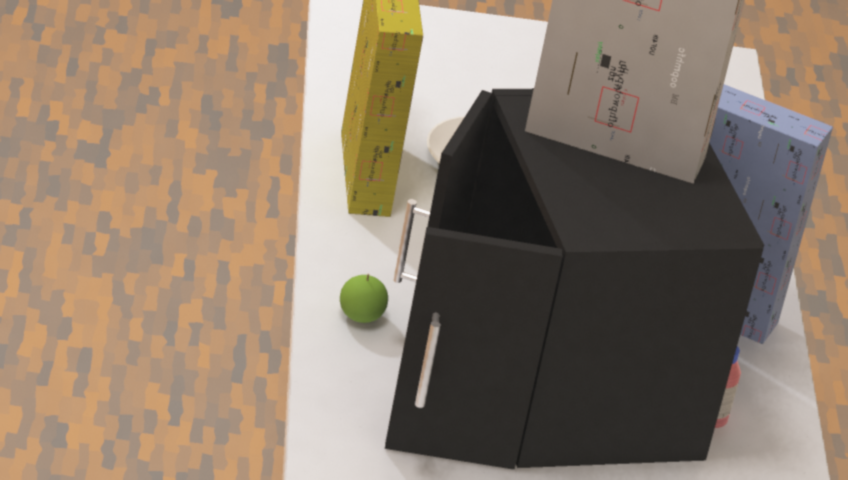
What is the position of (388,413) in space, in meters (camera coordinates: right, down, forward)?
(-0.042, 0.207, 3.639)

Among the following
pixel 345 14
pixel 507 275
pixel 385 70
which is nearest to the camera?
pixel 507 275

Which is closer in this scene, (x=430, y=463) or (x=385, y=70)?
(x=430, y=463)

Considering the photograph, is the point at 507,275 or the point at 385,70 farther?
the point at 385,70

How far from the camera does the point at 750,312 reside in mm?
3853

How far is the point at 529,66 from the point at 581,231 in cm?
90.7

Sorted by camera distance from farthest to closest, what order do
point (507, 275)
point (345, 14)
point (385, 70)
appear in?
point (345, 14), point (385, 70), point (507, 275)

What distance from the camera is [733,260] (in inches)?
136.88

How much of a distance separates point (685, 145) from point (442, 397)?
40.7 centimetres

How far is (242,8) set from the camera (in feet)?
19.863

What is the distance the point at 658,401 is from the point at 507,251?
1.017 feet

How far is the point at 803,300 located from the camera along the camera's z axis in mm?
5539

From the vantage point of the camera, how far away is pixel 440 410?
3.542 m

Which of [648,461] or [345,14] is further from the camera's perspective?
[345,14]

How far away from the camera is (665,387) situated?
3572 mm

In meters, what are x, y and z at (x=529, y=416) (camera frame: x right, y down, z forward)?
(0.123, 0.206, 3.548)

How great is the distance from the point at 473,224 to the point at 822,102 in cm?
246.9

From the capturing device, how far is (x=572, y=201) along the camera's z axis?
3.494 metres

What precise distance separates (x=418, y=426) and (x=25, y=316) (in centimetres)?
172.8

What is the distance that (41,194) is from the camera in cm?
544.0

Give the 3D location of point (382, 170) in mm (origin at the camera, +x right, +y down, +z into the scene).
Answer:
(-54, -90, 3924)

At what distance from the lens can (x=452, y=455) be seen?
3.579m

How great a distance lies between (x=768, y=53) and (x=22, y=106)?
5.138ft
